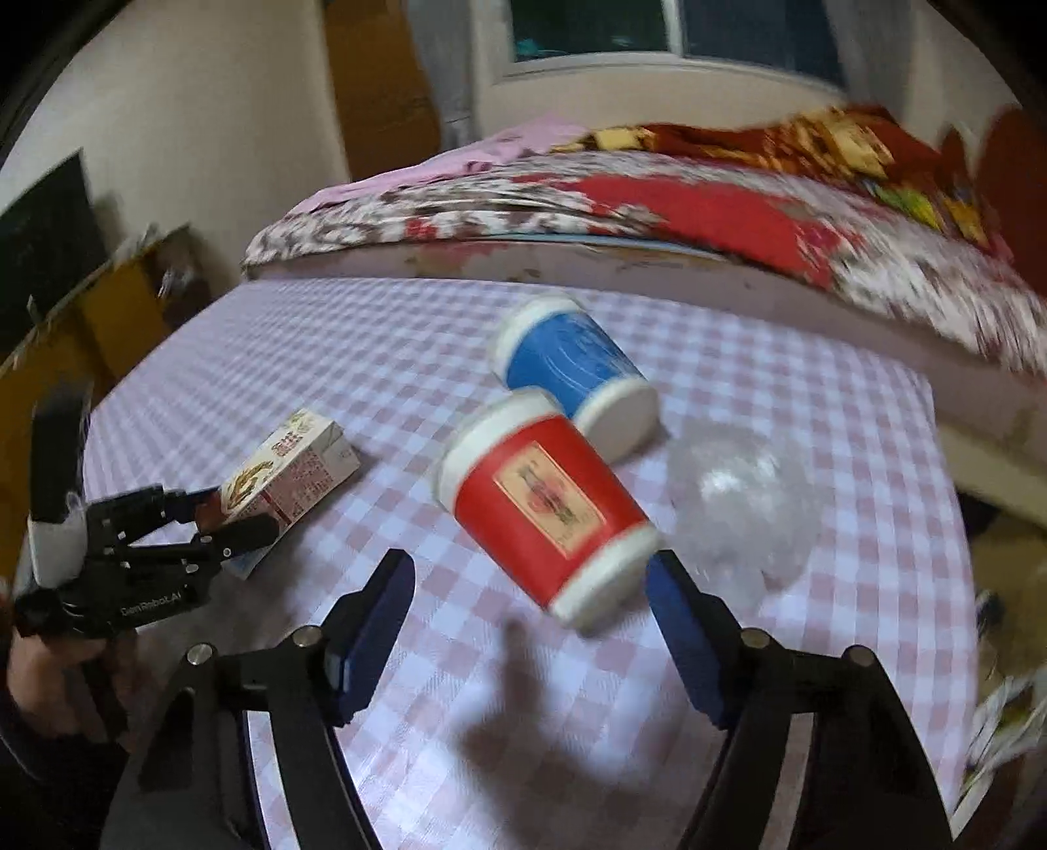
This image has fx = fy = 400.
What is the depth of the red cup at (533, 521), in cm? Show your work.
Actual size ≈ 5.5 cm
Edges: (493, 560), (599, 457)
Apparent size = √((599 - 493)² + (560 - 457)²) = 148 px
Distance = focal length × actual size / apparent size = 400 × 5.5 / 148 = 14.9 cm
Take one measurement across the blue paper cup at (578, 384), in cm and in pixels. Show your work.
Actual size ≈ 10.4 cm
Edges: (512, 311), (635, 447)
Apparent size = √((635 - 512)² + (447 - 311)²) = 183 px
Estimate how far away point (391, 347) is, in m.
0.348
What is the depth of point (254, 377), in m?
0.354
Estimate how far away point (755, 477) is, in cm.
13.6
